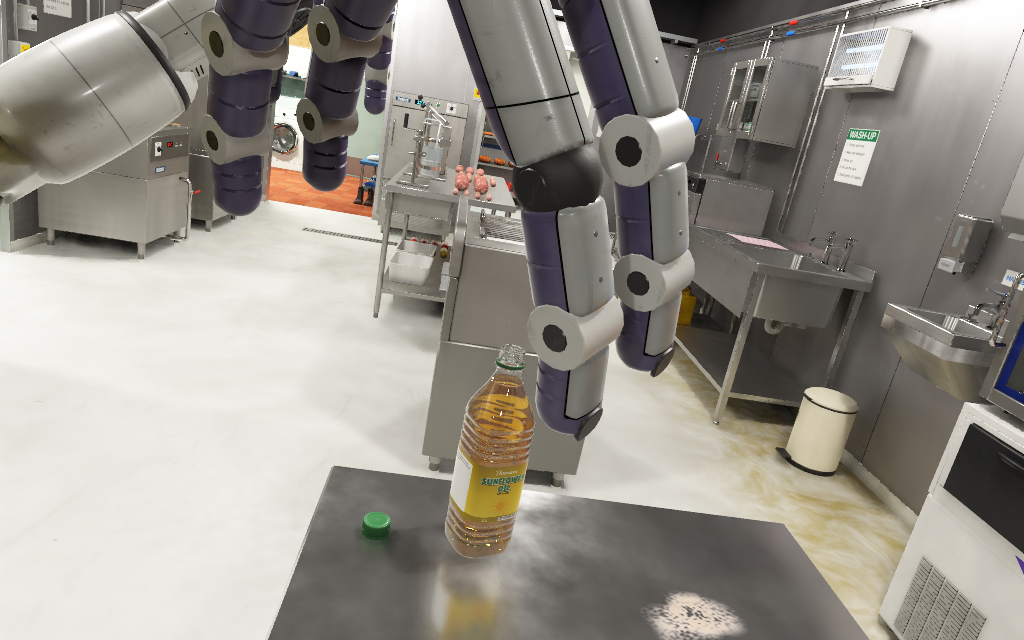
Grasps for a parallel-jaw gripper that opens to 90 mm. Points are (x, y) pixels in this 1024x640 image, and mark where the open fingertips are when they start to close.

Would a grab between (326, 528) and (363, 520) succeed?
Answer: No

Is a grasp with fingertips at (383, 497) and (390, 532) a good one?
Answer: No

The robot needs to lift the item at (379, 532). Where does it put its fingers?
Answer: [[352, 527], [397, 531]]

